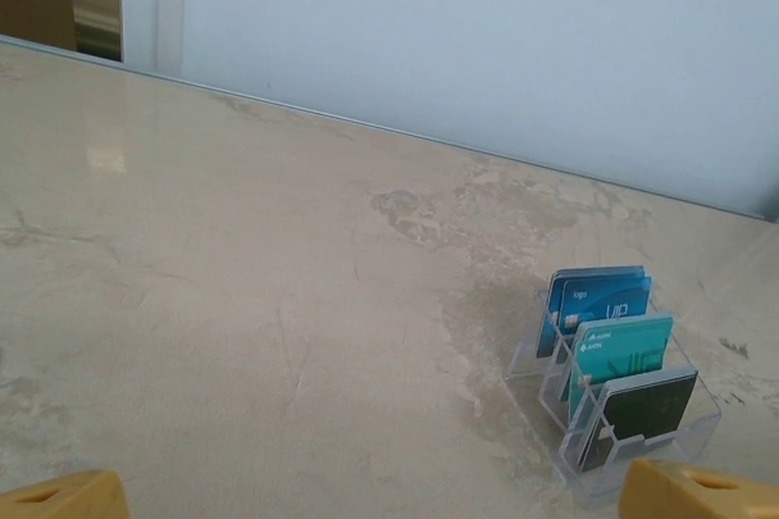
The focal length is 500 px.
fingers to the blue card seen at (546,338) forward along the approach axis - 8.0 inches
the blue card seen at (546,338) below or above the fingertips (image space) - above
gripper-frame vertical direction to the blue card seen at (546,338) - down
